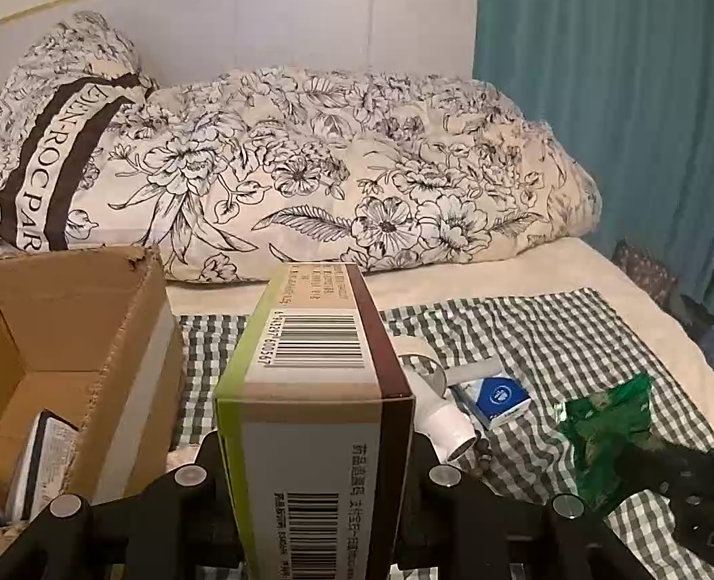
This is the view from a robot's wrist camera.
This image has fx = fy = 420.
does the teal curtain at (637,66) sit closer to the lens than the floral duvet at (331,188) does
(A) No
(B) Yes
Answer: A
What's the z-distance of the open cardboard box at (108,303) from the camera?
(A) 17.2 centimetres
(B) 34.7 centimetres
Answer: B
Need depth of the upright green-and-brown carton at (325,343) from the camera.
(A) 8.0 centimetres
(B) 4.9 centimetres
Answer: A
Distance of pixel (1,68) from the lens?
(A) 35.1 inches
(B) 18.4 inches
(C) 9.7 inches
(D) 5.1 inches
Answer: A
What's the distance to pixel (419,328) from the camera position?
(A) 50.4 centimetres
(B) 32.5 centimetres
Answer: A
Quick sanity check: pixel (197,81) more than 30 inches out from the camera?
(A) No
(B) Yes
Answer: B
